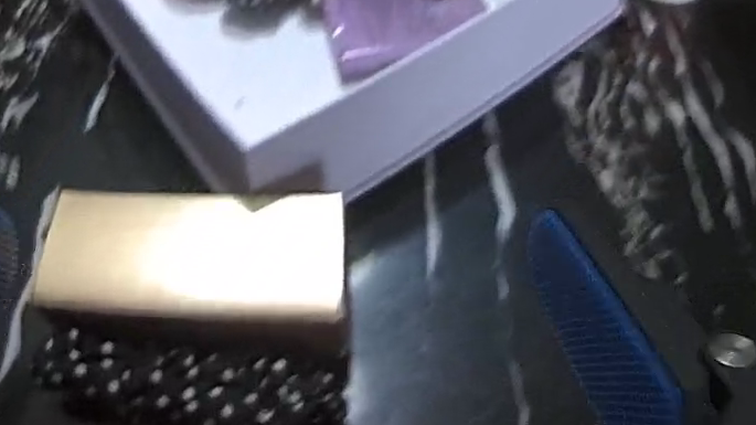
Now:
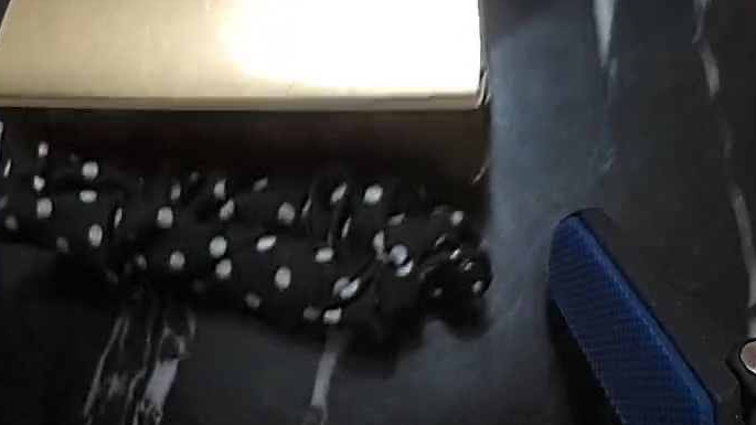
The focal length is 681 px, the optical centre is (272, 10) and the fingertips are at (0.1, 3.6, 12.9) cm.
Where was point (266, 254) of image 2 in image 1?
[216, 397]
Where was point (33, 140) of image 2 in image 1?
[66, 327]
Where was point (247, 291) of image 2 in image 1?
[205, 419]
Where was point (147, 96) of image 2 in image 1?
[140, 307]
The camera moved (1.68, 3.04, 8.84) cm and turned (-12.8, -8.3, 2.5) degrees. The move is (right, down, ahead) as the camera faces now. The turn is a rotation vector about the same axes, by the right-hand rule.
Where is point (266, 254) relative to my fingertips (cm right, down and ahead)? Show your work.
In image 1: (216, 397)
Lens distortion: too large to triangulate
Depth by eye ~ 11.5 cm
Right of the camera ~ -0.1 cm
Down from the camera ~ 4.3 cm
Offset = (right, down, depth) - fingertips = (-0.1, 4.3, 11.5) - (0.1, 3.6, 12.9) = (-0.2, 0.7, -1.4) cm
Would closing now pinch that exact spot? yes
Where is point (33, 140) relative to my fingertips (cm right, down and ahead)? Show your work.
In image 1: (66, 327)
Lens distortion: too large to triangulate
Depth by eye ~ 13.6 cm
Right of the camera ~ -5.1 cm
Down from the camera ~ 2.7 cm
Offset = (right, down, depth) - fingertips = (-5.1, 2.7, 13.6) - (0.1, 3.6, 12.9) = (-5.2, -0.9, 0.7) cm
Would closing now pinch that exact spot? no
